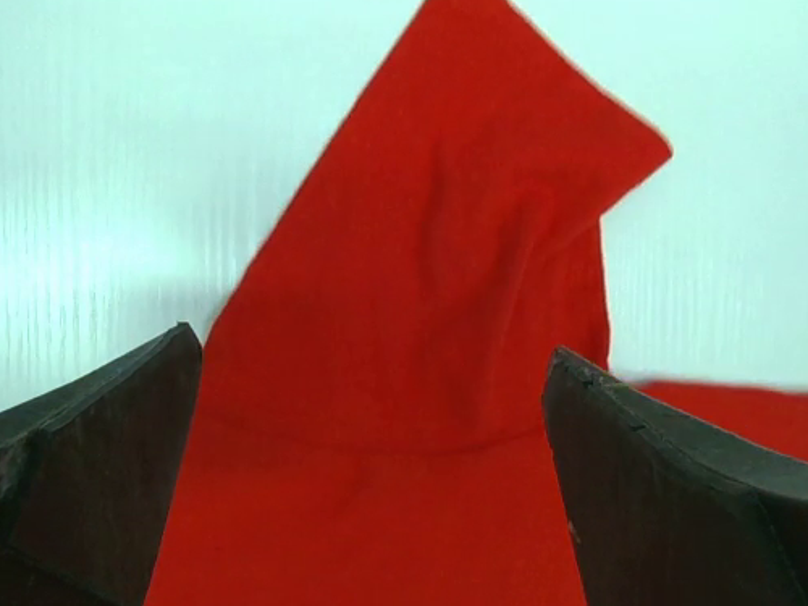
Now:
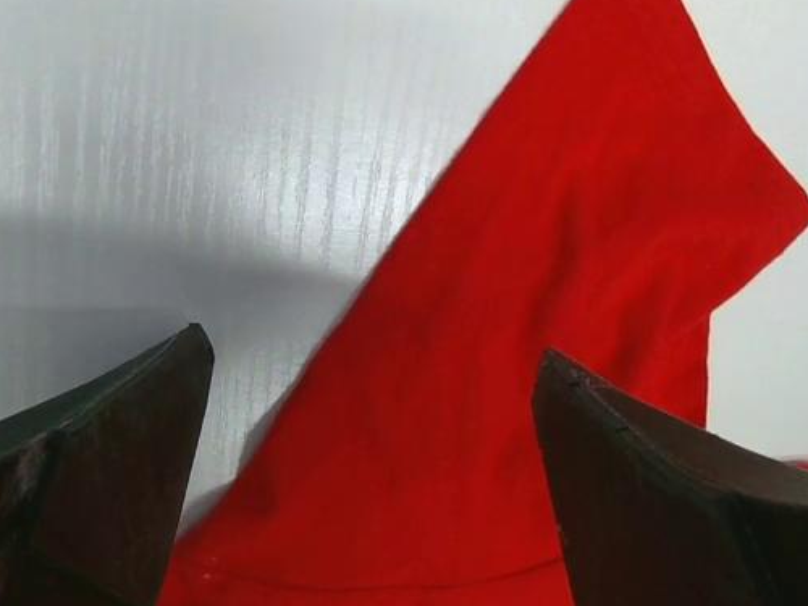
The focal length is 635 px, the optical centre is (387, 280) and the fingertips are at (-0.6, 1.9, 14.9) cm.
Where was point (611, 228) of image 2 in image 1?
[476, 169]
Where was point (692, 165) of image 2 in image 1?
[543, 117]
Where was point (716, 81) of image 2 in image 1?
[554, 54]
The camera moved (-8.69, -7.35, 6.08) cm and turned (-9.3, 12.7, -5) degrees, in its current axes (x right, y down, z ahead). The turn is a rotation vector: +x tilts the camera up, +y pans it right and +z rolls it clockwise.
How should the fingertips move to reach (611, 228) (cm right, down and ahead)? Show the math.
Same point in image 1: (476, 169)
Lens distortion: small
Corrected for the turn = (476, 169) rotated by (9.3, -12.7, 5) degrees = (349, 62)
Disparity in x = 349 − 611 = -262 px
Pixels from centre = 349 − 387 = -38 px
Depth = (focal length × move right − pixels from centre × move ahead) ÷ disparity = (635 × (-8.69) − (-38) × 6.08) ÷ (-262) = (-5518.15 − (-231.04)) ÷ (-262) = -5287.11 ÷ (-262) = 20.2 cm
Right of the camera = (x − centre x) × depth ÷ focal length = (611 − 387) × 20.2 ÷ 635 = 7.1 cm
Down from the camera = (y − centre y) × depth ÷ focal length = (228 − 280) × 20.2 ÷ 635 = -1.7 cm
From the fingertips = (right, down, depth) − fingertips = (7.1, -1.7, 20.2) − (-0.6, 1.9, 14.9) = (7.7, -3.6, 5.3) cm
Between the fingers? no
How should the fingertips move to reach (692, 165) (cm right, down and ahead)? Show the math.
Same point in image 1: (543, 117)
Lens distortion: small
Corrected for the turn = (543, 117) rotated by (9.3, -12.7, 5) degrees = (422, 17)
Disparity in x = 422 − 692 = -270 px
Pixels from centre = 422 − 387 = 35 px
Depth = (focal length × move right − pixels from centre × move ahead) ÷ disparity = (635 × (-8.69) − 35 × 6.08) ÷ (-270) = (-5518.15 − 212.8) ÷ (-270) = -5730.95 ÷ (-270) = 21.2 cm
Right of the camera = (x − centre x) × depth ÷ focal length = (692 − 387) × 21.2 ÷ 635 = 10.2 cm
Down from the camera = (y − centre y) × depth ÷ focal length = (165 − 280) × 21.2 ÷ 635 = -3.8 cm
From the fingertips = (right, down, depth) − fingertips = (10.2, -3.8, 21.2) − (-0.6, 1.9, 14.9) = (10.8, -5.7, 6.3) cm
Between the fingers? no
